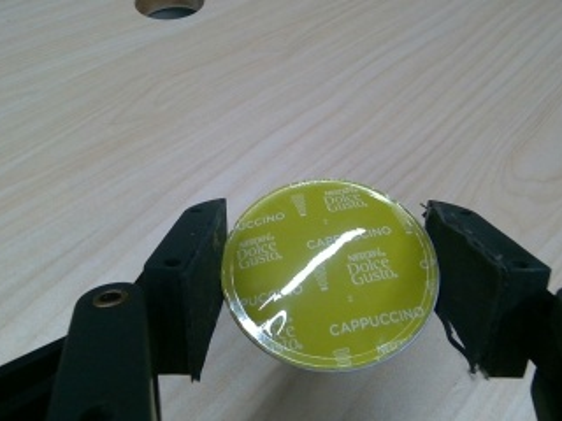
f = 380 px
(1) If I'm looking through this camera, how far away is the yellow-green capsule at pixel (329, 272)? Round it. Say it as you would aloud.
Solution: Nine centimetres
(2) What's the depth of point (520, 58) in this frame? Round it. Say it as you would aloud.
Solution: Twenty-six centimetres
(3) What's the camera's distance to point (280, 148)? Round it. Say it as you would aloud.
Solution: Twenty centimetres
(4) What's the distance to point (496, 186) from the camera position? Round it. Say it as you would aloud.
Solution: Nineteen centimetres
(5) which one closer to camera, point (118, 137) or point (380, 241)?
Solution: Point (380, 241)
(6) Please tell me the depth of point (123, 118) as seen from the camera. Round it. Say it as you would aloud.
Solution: Twenty-one centimetres
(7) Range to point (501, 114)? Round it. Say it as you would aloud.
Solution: Twenty-three centimetres
